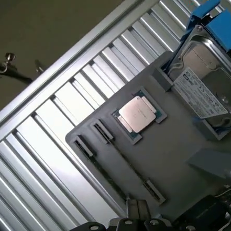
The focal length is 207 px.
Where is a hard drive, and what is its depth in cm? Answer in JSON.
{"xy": [216, 86], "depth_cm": 19.0}
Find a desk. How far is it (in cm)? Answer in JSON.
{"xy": [58, 141], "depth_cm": 31.5}
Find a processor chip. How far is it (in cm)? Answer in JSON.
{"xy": [136, 113], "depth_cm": 29.1}
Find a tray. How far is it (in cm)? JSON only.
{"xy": [179, 144], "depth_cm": 30.0}
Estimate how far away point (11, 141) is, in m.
0.315
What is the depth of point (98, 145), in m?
0.304
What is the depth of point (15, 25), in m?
1.215
